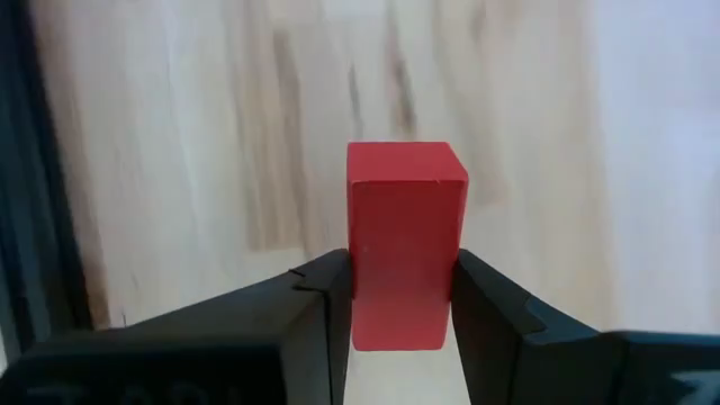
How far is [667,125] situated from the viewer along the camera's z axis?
14.9 centimetres

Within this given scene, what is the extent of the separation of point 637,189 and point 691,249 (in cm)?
3.6

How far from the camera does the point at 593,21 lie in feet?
0.475

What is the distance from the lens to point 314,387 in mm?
61

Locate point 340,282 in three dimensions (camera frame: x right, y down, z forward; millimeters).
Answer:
(-5, 18, 84)

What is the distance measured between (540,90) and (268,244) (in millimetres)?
128

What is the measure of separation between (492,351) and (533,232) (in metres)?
0.094

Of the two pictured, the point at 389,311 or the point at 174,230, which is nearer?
the point at 389,311

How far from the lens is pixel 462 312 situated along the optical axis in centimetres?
8.7

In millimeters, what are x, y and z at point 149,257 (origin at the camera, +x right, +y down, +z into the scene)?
(-90, 22, 152)

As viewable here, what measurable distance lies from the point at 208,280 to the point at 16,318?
0.070 m

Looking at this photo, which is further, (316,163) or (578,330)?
(316,163)

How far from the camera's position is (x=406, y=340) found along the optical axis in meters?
0.106

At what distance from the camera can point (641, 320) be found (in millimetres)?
156

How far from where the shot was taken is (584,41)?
14.5 centimetres

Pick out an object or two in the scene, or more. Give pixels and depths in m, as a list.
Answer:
- red bar [402,243]: 0.093 m

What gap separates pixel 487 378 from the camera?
75 mm

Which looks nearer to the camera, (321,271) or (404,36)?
(321,271)
